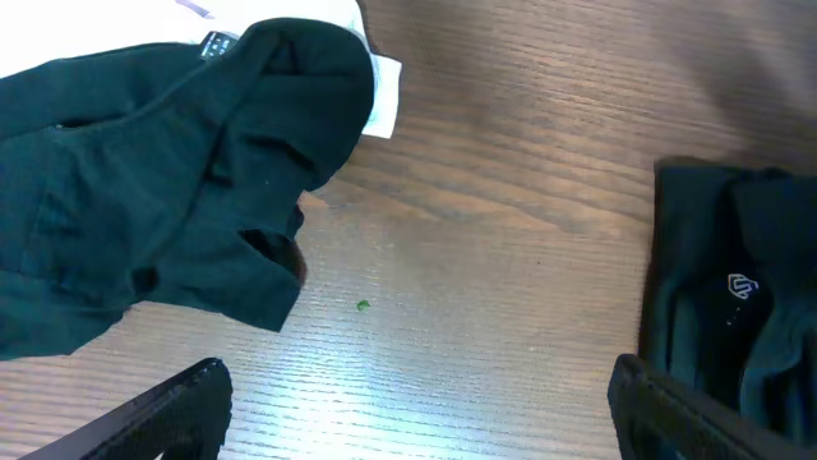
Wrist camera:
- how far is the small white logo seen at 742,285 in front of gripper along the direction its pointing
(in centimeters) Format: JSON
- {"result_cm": 15.3}
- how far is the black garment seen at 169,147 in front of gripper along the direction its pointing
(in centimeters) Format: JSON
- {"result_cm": 14.7}
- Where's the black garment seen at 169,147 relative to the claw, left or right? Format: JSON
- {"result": "left"}
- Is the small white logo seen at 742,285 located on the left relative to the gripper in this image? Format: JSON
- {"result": false}
